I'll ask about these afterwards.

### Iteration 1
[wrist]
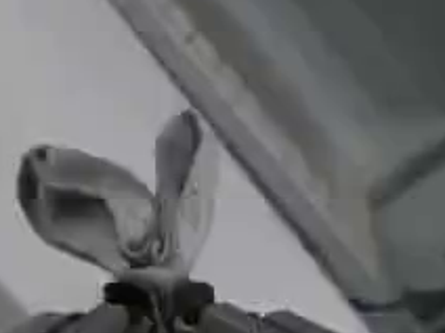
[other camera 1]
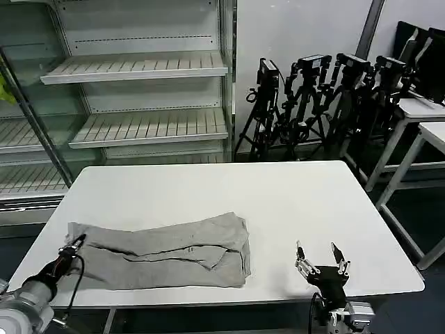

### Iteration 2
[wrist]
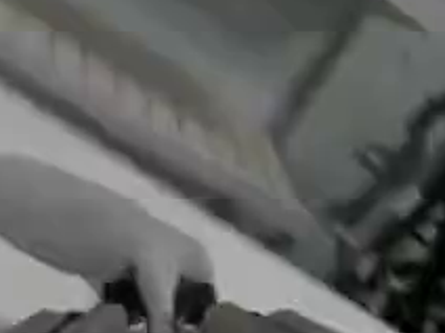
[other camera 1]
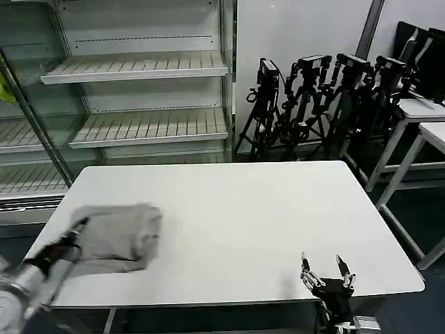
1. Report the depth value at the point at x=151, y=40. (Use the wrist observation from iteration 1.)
38.4 inches
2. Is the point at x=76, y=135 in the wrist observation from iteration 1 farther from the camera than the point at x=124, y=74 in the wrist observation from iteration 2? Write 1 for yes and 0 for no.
0
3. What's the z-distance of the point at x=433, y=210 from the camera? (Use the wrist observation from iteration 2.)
50.1 inches
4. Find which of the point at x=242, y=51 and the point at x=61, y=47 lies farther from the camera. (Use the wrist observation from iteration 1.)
the point at x=242, y=51
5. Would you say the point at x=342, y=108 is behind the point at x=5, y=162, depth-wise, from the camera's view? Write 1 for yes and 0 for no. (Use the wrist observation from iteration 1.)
1
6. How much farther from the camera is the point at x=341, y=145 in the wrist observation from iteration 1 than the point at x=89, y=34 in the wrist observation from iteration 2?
9.3 inches
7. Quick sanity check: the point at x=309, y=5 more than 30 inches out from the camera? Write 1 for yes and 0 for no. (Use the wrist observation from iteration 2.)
1
